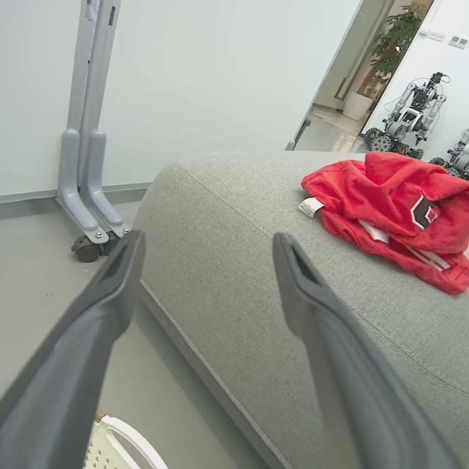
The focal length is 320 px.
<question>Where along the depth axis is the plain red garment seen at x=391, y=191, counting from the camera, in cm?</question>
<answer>37.9 centimetres</answer>
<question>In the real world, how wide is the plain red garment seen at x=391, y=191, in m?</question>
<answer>0.128 metres</answer>
